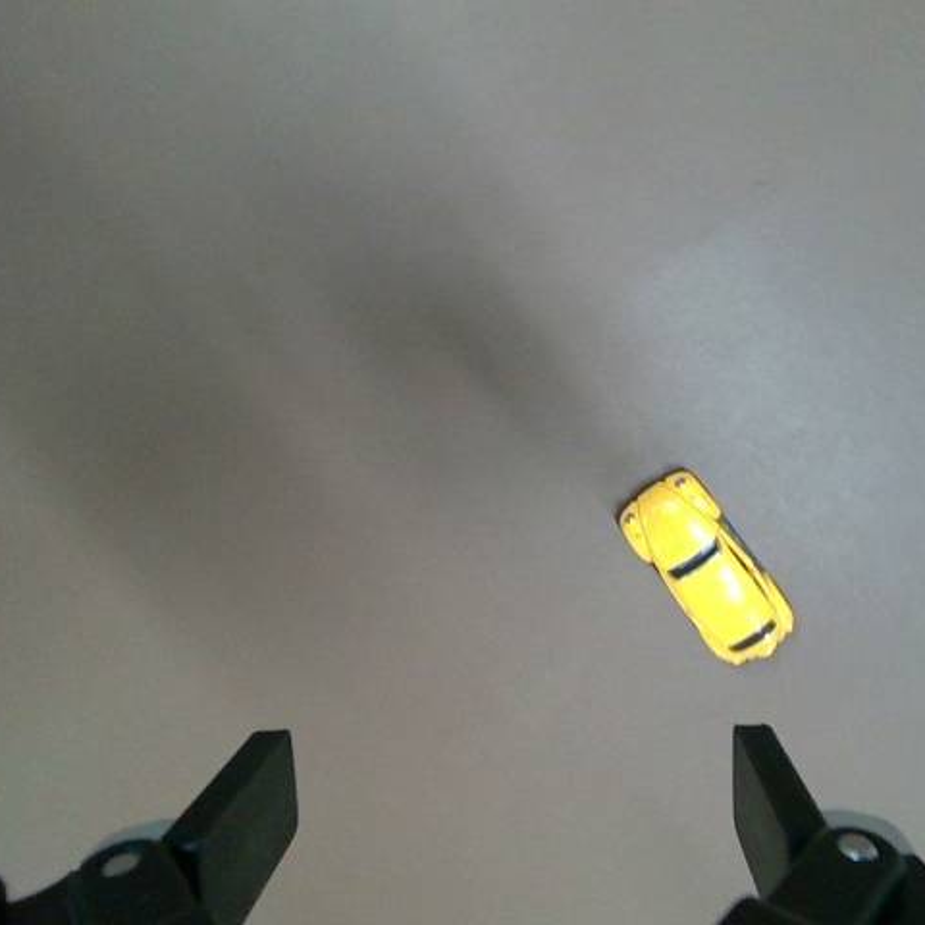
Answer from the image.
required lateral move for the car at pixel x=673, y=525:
right
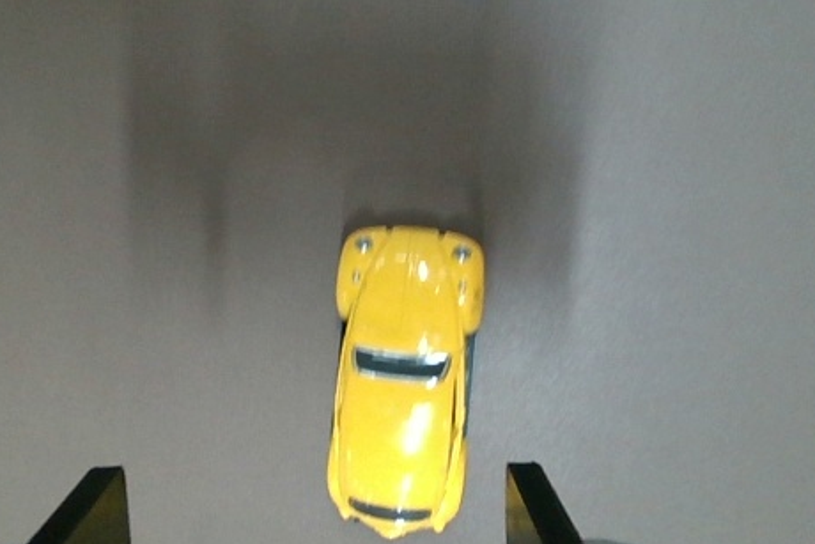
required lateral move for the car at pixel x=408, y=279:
right
